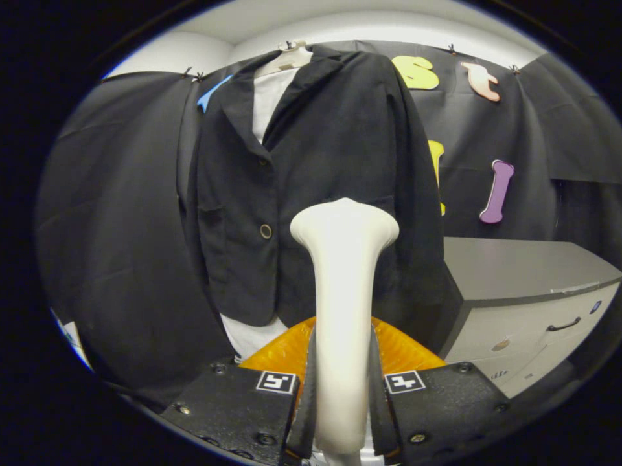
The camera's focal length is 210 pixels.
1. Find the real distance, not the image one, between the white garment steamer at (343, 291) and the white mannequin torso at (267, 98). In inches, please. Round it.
~15 inches
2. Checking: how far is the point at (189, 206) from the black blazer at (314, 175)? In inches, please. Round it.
~11 inches
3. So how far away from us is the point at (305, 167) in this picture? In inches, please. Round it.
~11 inches
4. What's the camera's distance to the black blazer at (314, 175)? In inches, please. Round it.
~11 inches
